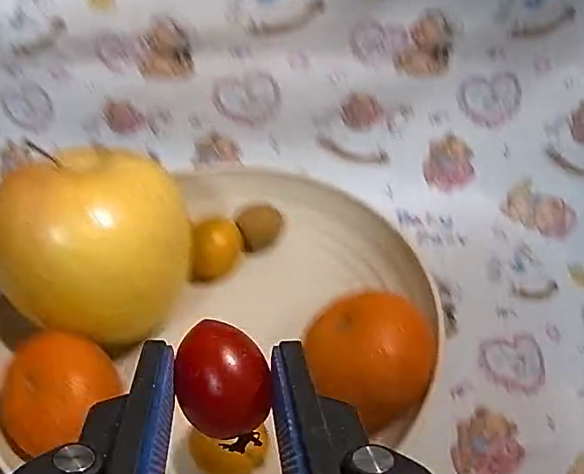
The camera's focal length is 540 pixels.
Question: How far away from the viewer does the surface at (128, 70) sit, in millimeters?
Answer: 266

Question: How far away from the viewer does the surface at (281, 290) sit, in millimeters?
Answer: 247

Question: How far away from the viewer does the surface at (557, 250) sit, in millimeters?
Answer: 284

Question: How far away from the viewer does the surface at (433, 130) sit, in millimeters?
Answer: 287

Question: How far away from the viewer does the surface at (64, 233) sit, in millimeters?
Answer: 181

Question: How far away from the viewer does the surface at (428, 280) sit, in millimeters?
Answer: 220

